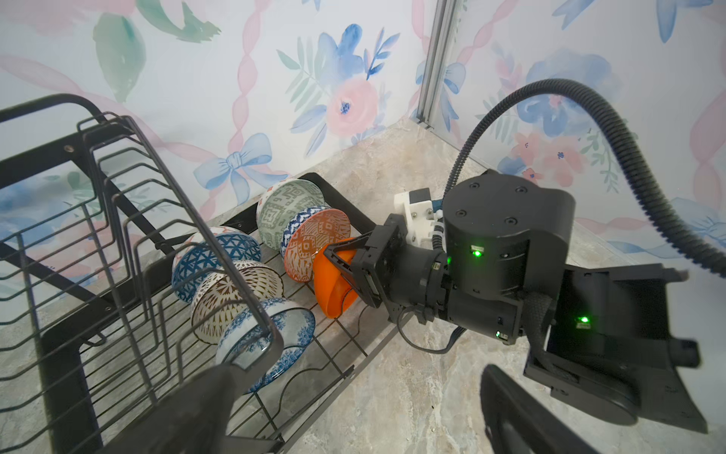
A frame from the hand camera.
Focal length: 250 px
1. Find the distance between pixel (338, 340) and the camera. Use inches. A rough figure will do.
Its depth is about 14 in.
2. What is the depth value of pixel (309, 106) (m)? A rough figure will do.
0.50 m, roughly.
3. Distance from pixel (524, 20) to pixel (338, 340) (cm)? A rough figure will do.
~61 cm
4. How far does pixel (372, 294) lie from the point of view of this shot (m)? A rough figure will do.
The depth is 0.25 m.
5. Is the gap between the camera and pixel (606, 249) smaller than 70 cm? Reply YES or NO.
YES.
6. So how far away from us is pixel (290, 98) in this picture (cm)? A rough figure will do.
47 cm.
